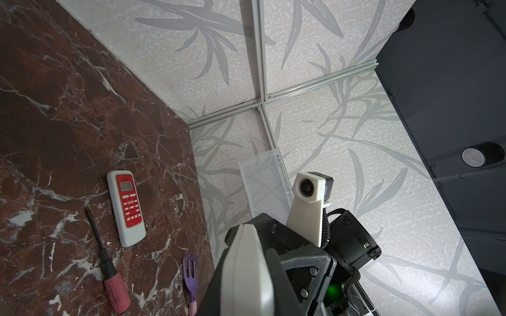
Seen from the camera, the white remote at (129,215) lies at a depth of 33.5 cm.
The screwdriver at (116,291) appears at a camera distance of 27.2 cm.
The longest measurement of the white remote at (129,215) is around 13.4 cm.
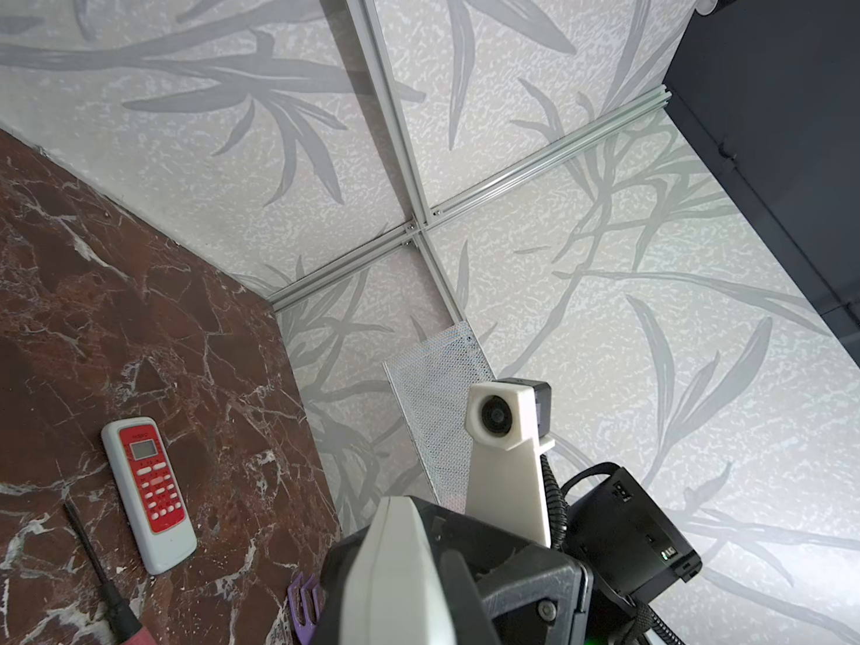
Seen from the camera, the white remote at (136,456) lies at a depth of 36.2 cm.
